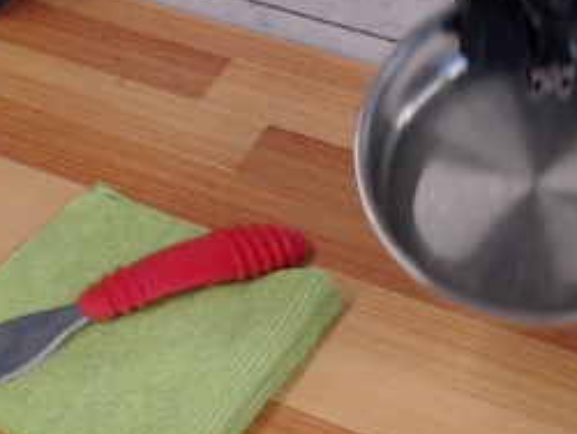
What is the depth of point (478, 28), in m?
0.369
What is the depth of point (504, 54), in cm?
39.1
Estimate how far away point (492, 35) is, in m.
0.384
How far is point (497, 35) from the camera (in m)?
0.384
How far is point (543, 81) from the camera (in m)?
0.342
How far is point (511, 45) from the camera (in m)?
0.388
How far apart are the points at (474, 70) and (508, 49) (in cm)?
1.1
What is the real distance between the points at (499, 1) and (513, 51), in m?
0.034
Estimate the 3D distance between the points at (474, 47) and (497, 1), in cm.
2.2
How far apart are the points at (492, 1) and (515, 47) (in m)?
0.033
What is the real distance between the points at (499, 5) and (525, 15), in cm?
1.3
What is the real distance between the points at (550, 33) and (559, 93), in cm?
2.5
